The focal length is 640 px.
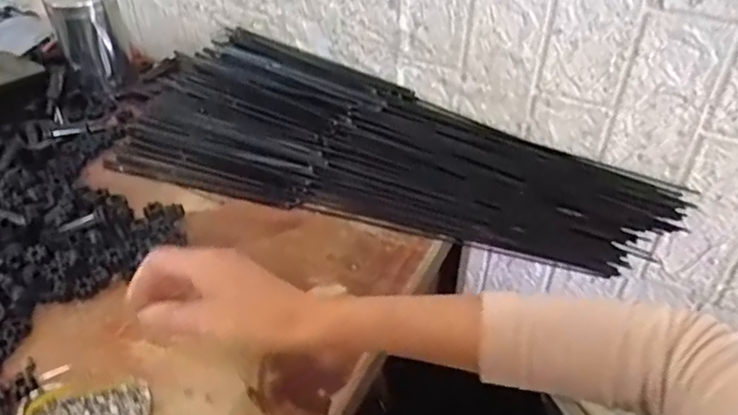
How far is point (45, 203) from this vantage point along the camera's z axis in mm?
602

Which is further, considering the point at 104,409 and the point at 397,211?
the point at 397,211

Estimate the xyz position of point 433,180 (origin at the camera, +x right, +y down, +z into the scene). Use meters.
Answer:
(0.064, -0.027, 0.637)

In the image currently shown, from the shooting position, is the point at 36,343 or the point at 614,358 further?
the point at 36,343

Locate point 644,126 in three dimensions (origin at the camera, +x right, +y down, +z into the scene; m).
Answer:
(0.254, -0.074, 0.589)

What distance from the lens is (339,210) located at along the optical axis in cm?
62.9

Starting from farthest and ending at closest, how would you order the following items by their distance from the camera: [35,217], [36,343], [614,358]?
[35,217], [36,343], [614,358]

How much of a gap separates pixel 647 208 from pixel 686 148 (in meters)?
0.064

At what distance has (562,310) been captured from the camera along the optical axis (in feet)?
1.283

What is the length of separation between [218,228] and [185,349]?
0.133 meters

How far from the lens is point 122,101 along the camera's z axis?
75.2 centimetres

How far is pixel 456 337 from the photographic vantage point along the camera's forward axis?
41.0cm

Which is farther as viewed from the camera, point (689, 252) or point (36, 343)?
point (689, 252)

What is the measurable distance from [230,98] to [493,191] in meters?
0.309

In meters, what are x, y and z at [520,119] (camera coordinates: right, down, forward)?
(0.153, -0.089, 0.647)

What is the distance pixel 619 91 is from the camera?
0.581 metres

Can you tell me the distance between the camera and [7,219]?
560 mm

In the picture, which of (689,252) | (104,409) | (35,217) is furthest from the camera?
(689,252)

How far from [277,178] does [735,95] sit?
420 millimetres

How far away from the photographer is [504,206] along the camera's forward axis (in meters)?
0.608

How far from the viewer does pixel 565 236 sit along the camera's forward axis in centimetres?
59.5

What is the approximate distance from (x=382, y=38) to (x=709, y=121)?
32.0 centimetres

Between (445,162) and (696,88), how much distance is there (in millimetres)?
231
